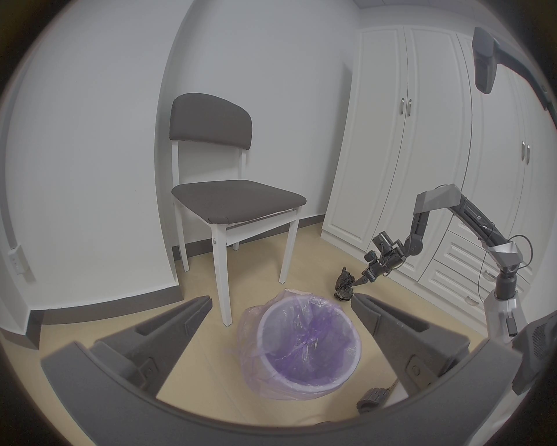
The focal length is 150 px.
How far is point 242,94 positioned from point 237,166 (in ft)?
1.240

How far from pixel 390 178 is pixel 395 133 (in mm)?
278

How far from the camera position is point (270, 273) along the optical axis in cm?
77.9

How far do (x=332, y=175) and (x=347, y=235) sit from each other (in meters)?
0.647

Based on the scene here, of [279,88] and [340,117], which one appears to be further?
[340,117]

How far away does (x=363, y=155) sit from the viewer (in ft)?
2.782

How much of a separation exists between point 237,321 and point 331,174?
1379mm

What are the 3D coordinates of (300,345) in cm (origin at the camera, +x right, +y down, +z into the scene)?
(6.1, 32.1, 32.7)

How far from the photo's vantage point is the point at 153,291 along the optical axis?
1.382ft

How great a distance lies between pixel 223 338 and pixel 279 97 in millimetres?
1181

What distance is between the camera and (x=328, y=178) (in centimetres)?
135.1

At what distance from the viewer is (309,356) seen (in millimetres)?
309

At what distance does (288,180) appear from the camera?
1048 millimetres

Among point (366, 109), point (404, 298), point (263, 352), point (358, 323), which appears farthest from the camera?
point (366, 109)

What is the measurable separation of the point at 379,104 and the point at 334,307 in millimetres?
1131

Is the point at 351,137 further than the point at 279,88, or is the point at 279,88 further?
the point at 351,137

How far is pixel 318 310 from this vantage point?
351 mm

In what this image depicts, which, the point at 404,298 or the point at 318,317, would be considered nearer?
the point at 318,317

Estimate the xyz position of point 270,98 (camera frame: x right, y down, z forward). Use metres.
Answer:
(-0.042, -0.701, 0.690)

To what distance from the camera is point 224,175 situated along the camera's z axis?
0.737 metres

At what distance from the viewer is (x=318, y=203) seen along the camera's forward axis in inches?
56.07

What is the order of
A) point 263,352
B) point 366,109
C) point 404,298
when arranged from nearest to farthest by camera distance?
point 263,352
point 404,298
point 366,109

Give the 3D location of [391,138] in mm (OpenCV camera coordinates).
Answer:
(679, -507, 688)
